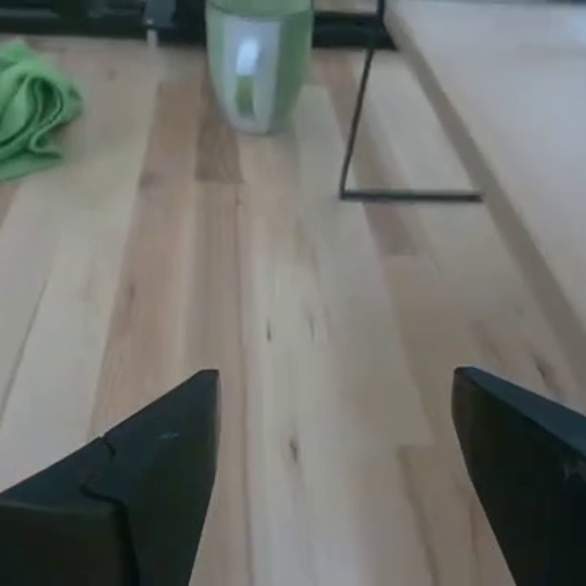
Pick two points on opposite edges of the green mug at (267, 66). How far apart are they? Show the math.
True size ≈ 8.2 cm
Opposite edges: (210, 66), (308, 66)
Apparent size = 308 - 210 = 98 px
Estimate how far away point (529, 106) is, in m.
0.23
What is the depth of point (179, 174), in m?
0.43
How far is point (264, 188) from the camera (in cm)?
42.6
